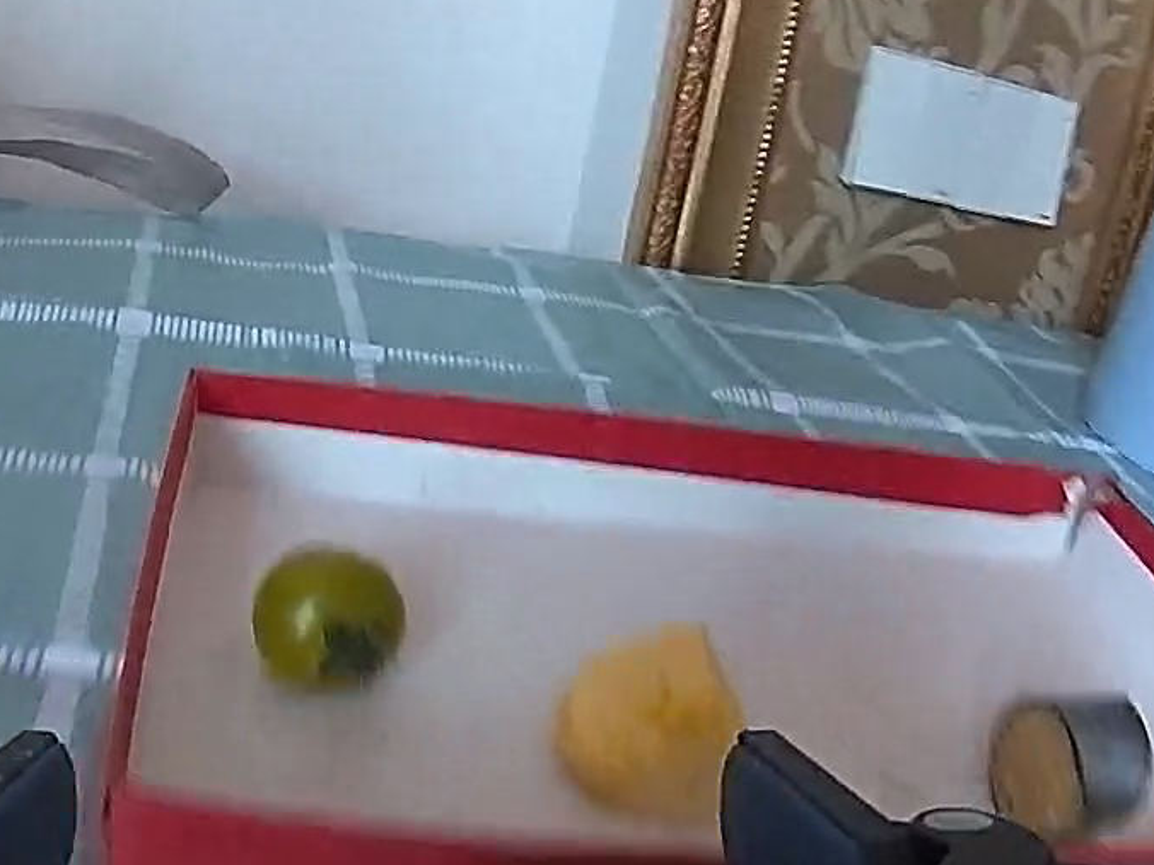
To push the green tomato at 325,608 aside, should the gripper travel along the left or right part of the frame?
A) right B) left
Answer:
B
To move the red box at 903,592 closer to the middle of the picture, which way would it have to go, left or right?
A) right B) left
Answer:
B
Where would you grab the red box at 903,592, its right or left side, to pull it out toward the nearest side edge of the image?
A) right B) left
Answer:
A
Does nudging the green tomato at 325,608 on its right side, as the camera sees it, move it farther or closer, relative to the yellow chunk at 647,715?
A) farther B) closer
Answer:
A
